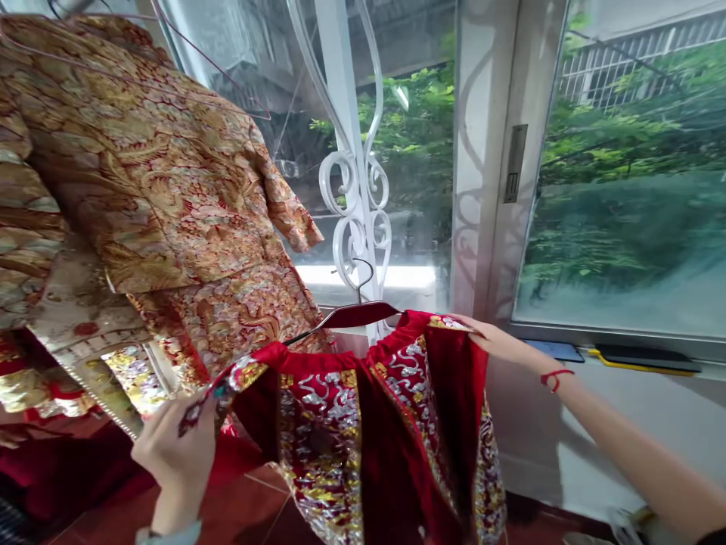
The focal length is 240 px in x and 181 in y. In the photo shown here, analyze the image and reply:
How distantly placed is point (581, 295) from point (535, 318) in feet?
0.423

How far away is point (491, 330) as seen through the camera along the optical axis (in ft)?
1.339

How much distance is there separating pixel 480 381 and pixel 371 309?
300 millimetres

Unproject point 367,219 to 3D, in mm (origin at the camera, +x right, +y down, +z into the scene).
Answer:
(6, -104, 359)

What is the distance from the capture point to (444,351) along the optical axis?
475 millimetres

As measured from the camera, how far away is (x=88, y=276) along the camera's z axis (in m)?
0.365

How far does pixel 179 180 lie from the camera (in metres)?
0.391

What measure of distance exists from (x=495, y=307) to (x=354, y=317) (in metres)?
0.502

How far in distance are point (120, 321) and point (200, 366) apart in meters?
0.173

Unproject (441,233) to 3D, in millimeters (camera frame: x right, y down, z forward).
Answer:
(205, -136, 638)

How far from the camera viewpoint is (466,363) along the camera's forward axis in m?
0.484

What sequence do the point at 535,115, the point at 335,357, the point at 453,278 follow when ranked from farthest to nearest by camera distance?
the point at 453,278, the point at 535,115, the point at 335,357

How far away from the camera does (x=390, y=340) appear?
38.4cm

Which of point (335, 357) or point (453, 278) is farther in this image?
point (453, 278)

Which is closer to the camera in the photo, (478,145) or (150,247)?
(150,247)

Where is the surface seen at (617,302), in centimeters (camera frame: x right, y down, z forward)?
(60.8, 9.3, 60.1)

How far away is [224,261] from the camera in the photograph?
0.457 meters

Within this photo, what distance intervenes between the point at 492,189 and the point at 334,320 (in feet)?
1.629

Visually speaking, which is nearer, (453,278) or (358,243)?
(358,243)

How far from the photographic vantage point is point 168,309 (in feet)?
1.366

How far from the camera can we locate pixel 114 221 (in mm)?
336

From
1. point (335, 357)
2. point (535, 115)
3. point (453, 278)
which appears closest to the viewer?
point (335, 357)

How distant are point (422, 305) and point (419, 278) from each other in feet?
1.761
